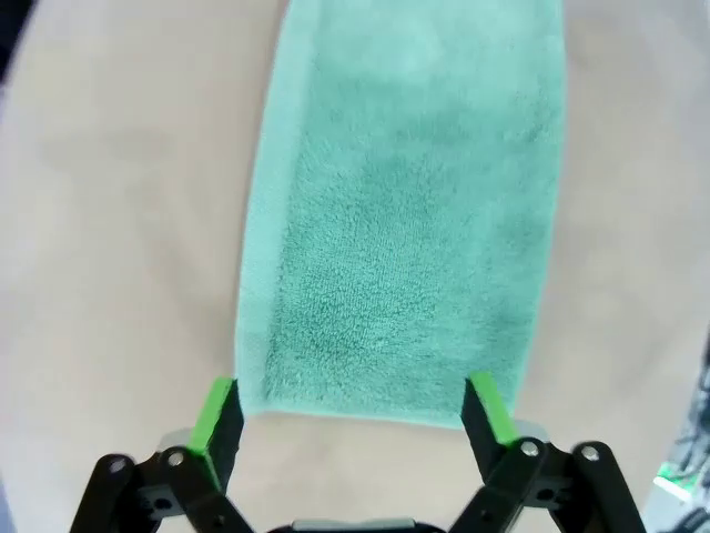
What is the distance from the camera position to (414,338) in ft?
0.732

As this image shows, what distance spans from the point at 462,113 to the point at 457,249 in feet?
0.254

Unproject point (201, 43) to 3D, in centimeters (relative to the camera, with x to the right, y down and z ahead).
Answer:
(-8.4, -12.6, 18.6)

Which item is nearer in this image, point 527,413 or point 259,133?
point 259,133

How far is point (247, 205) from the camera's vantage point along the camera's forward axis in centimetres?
20.2

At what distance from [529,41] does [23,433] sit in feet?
1.404

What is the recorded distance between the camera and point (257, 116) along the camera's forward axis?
0.197 metres

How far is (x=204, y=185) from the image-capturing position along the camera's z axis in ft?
0.647

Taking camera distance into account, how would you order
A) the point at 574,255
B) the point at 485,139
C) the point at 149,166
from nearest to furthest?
the point at 149,166 < the point at 485,139 < the point at 574,255

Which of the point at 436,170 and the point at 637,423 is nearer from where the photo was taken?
the point at 436,170

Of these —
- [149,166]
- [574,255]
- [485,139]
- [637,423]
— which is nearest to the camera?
[149,166]

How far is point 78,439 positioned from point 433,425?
0.228 meters

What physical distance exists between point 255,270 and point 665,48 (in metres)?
0.380

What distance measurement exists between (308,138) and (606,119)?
0.678ft

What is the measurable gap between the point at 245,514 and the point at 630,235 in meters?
0.328

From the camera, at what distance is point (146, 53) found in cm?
18.2

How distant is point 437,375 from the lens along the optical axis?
0.226 m

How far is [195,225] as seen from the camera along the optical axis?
0.653ft

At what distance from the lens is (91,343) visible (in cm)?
19.7

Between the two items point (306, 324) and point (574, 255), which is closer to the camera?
point (306, 324)

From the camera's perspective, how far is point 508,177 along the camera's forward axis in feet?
0.719

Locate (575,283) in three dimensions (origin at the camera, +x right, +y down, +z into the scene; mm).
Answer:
(146, 7, 239)

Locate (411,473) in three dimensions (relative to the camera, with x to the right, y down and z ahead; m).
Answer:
(0.037, 0.129, 0.236)
